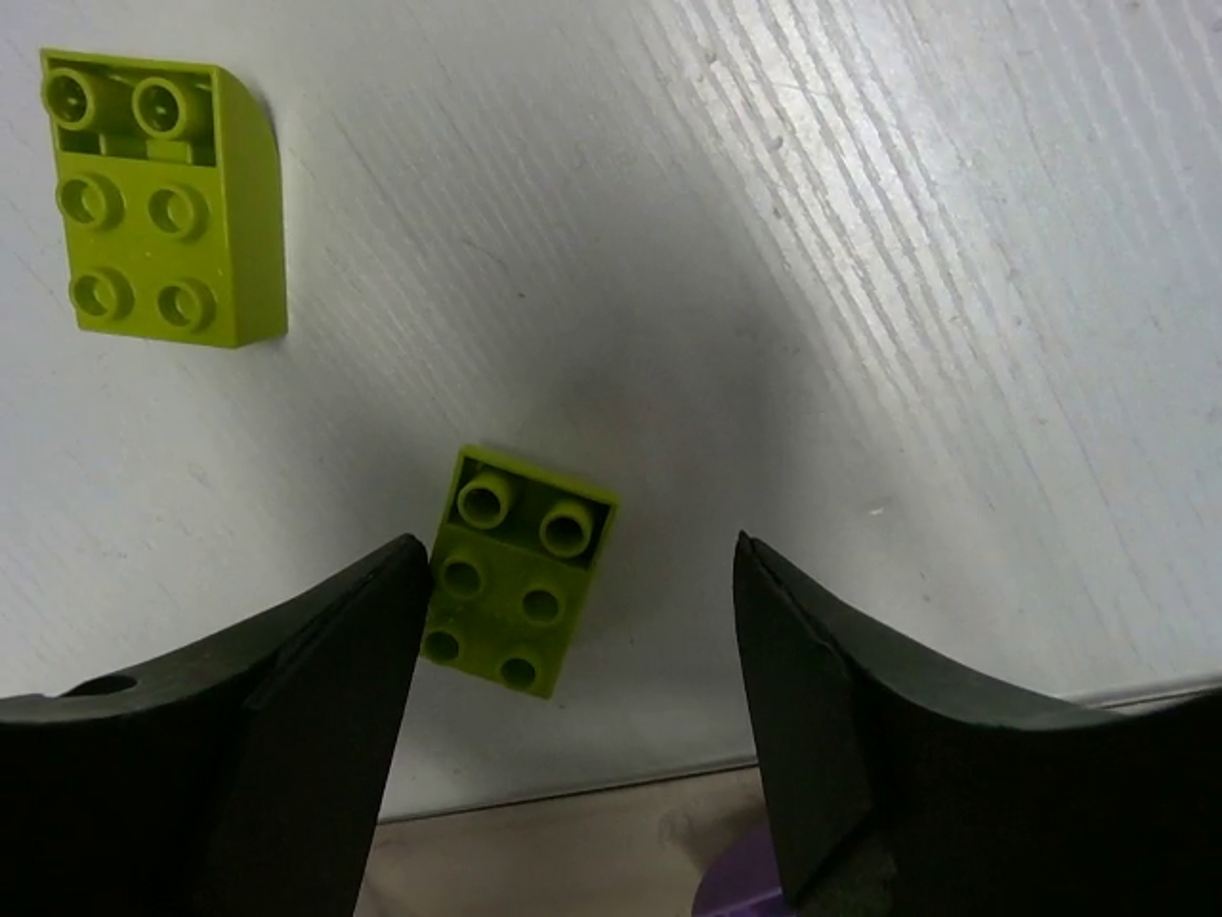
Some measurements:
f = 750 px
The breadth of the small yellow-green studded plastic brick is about 3 centimeters.
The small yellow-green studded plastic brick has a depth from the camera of 14 centimeters.
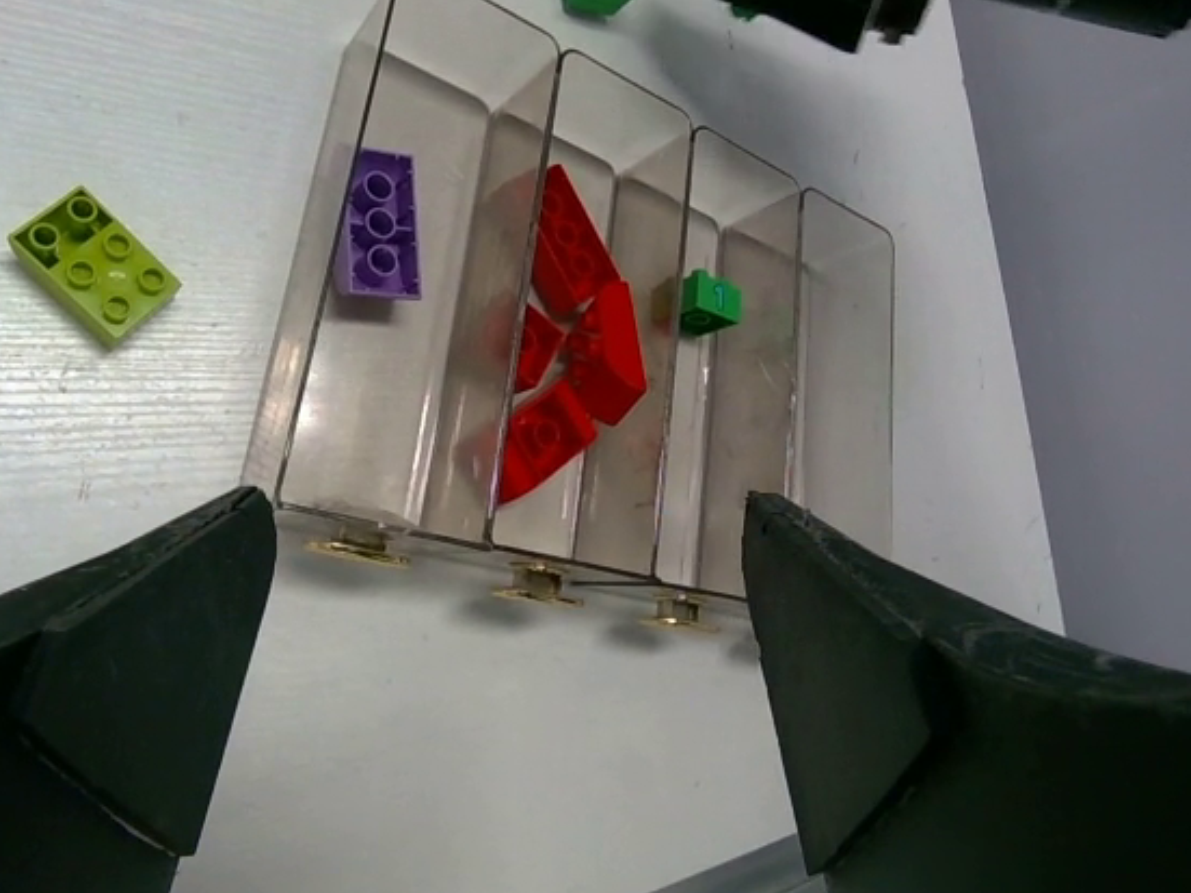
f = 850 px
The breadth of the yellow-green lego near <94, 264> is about 3 centimeters.
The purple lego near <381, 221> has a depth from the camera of 36 centimeters.
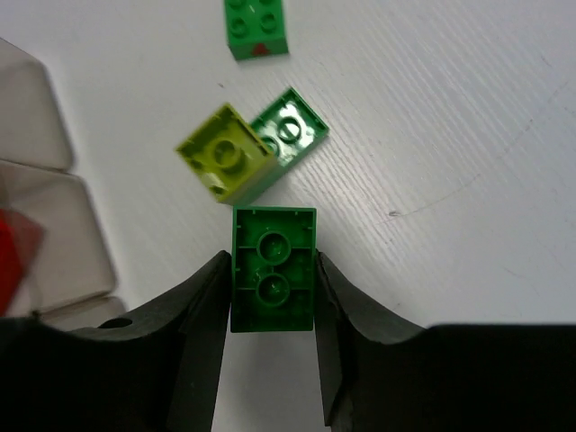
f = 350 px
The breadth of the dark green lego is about 3 centimeters.
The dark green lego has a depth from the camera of 13 centimeters.
